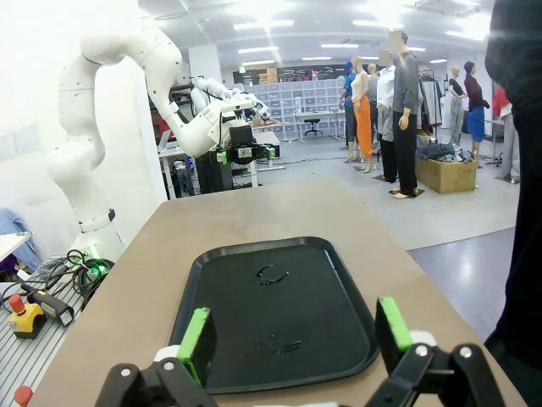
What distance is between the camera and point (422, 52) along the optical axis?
5.338 meters

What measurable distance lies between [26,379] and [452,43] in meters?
7.233

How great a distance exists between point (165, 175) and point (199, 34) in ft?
10.411

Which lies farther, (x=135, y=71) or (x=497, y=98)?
(x=497, y=98)

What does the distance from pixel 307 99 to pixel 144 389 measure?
610.8 centimetres

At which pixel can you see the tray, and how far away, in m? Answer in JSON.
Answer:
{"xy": [279, 315], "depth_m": 0.400}

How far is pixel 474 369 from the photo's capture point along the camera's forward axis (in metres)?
0.073

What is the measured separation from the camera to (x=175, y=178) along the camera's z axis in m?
3.565

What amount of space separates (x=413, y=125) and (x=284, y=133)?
3329 millimetres

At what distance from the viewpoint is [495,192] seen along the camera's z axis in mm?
2903

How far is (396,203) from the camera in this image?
302.4 centimetres

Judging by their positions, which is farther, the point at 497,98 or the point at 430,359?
the point at 497,98

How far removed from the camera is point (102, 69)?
61.75 inches

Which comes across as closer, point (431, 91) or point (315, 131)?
point (431, 91)

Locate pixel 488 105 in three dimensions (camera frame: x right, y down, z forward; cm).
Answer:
(326.0, -157.6, 348.9)

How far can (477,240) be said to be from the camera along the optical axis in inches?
82.40

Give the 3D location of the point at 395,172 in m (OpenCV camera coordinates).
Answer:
(1.635, -0.511, 3.617)

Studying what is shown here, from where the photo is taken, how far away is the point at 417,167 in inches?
141.53
